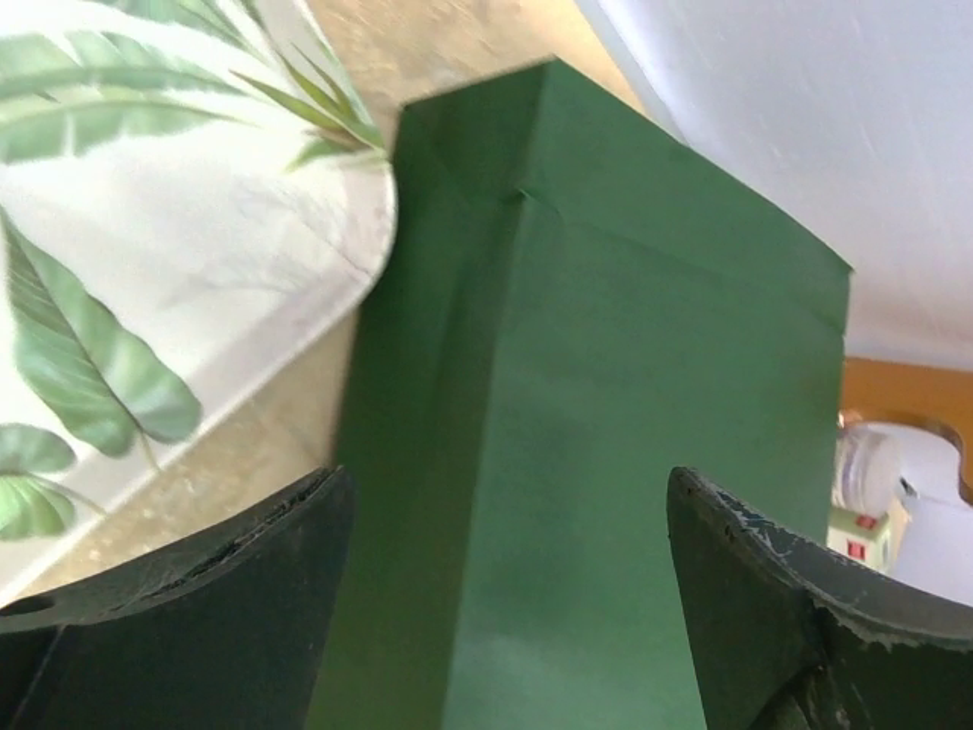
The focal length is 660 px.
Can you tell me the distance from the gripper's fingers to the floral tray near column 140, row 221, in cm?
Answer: approx 13.5 cm
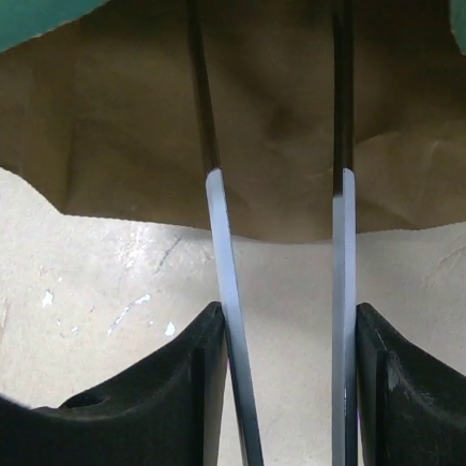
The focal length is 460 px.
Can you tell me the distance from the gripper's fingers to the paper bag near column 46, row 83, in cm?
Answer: approx 10.8 cm
